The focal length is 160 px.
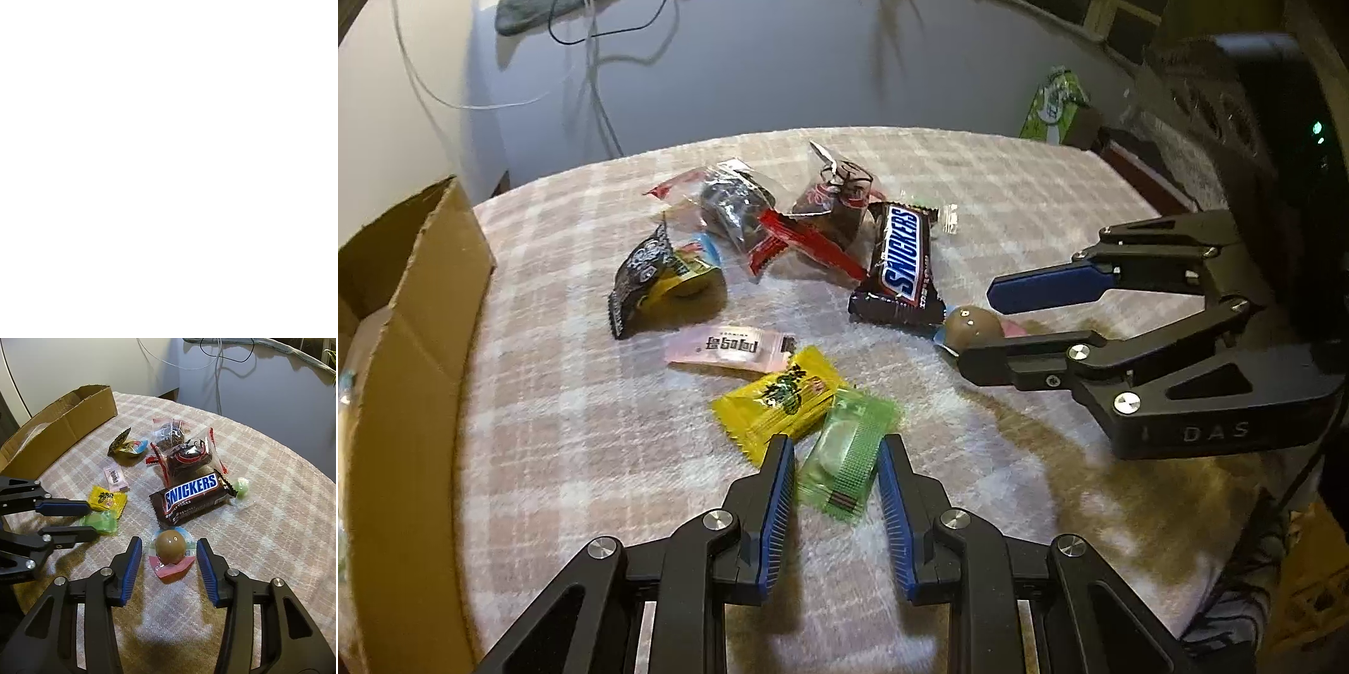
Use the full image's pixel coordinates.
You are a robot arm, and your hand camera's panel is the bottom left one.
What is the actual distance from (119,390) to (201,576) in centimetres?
57.4

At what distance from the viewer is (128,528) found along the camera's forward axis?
14.9cm

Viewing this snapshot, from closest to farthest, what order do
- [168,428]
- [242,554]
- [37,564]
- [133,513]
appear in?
[37,564] → [242,554] → [133,513] → [168,428]

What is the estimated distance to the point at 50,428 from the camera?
17.2 centimetres

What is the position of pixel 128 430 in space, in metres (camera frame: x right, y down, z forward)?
(-0.047, -0.092, 0.175)

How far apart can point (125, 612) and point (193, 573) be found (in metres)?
0.07

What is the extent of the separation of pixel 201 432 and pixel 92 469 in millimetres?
162

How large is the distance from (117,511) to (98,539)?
34 millimetres

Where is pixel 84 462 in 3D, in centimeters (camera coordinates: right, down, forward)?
(-12.2, -6.3, 20.3)

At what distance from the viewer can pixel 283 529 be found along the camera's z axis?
132 millimetres

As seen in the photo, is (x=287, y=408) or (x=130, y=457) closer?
(x=130, y=457)

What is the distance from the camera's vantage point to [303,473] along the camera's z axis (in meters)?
0.16

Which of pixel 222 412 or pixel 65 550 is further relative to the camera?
pixel 222 412

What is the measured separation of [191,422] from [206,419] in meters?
0.03

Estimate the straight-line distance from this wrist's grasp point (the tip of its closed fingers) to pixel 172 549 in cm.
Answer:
0.9

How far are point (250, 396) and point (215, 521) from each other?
23.15 inches

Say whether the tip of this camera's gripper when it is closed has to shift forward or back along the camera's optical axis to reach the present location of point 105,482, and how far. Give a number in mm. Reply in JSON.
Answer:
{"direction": "forward", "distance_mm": 49}

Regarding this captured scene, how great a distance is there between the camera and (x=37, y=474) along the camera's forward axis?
19.5cm

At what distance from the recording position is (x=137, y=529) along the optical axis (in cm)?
14.8

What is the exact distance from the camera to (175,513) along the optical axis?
0.14m

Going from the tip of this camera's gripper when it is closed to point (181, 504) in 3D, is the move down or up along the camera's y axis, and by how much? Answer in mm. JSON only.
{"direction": "up", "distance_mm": 35}

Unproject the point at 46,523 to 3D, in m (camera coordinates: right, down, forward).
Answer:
(-0.149, 0.023, 0.153)

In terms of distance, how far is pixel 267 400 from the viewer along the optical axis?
0.40m

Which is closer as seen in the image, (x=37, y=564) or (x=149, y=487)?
(x=37, y=564)

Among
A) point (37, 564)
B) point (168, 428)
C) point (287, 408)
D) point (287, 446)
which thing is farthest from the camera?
point (287, 446)

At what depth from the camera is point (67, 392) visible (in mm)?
291

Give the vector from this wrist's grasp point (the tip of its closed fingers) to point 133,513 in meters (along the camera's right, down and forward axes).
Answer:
(-0.036, -0.025, 0.026)
